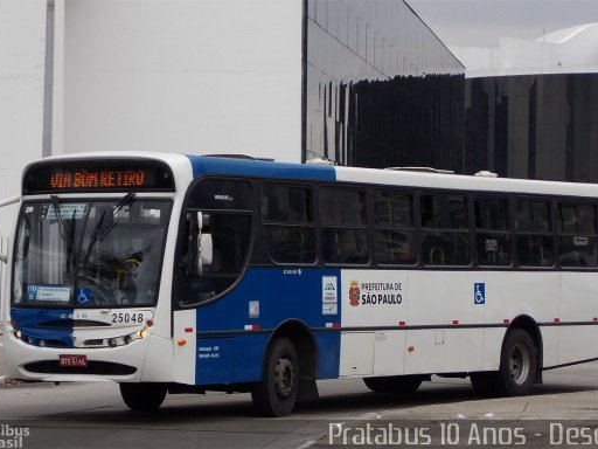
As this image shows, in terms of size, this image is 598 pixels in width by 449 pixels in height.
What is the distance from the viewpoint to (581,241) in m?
20.7

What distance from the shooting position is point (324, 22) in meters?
39.1

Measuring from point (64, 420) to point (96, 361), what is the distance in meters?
1.34

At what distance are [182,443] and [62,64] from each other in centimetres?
2476

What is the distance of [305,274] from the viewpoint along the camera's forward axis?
16.3 m

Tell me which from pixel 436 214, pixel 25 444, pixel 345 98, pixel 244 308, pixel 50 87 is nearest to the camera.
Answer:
pixel 25 444

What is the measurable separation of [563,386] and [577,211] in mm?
3041

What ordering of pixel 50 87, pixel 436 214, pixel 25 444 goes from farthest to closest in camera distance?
1. pixel 50 87
2. pixel 436 214
3. pixel 25 444

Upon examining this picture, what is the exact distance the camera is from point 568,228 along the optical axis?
2041 cm

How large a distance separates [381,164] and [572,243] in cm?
2538

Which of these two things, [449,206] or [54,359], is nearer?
[54,359]

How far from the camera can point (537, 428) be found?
529 inches

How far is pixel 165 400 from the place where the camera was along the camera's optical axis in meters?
19.1

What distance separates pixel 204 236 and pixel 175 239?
0.35 metres

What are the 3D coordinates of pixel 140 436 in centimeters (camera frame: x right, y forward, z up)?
(-157, 1378, -210)

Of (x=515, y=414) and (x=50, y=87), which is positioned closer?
(x=515, y=414)

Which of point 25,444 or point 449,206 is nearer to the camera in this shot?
point 25,444

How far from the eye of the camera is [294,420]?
50.9 ft

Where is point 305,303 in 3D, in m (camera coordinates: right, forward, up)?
(0.08, 16.25, -0.92)

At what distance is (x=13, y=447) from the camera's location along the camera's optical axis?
12.7m

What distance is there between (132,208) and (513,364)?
705 centimetres

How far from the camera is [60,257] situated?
1497cm

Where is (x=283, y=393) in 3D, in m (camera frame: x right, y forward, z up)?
(-0.18, 15.94, -1.94)
